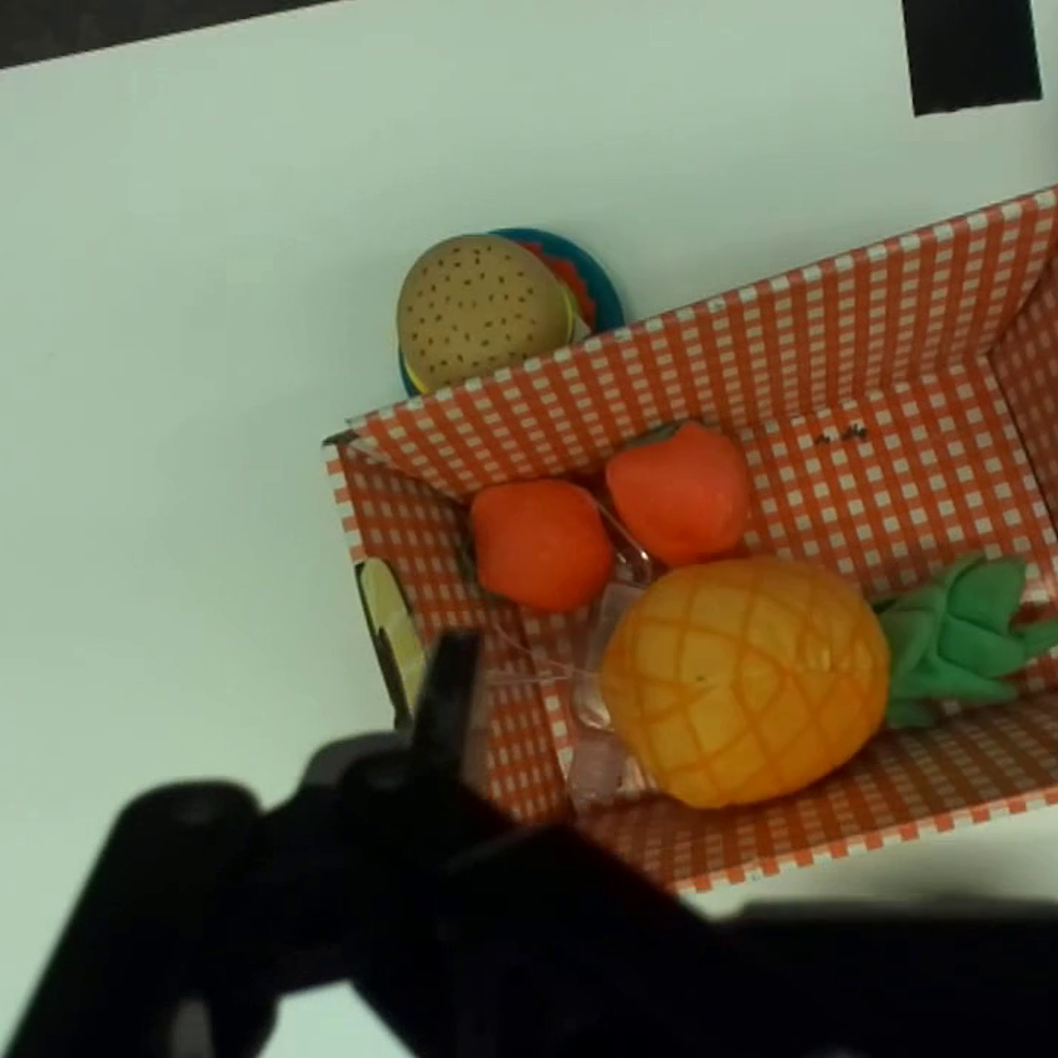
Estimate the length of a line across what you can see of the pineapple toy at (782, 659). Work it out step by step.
Actual size ≈ 15.7 cm
Endpoints: (616, 733), (1006, 561)
Size in pixels = √((1006 - 616)² + (733 - 561)²) = 426 px
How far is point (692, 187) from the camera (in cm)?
45.8
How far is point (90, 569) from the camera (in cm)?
49.4
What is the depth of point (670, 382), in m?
0.384
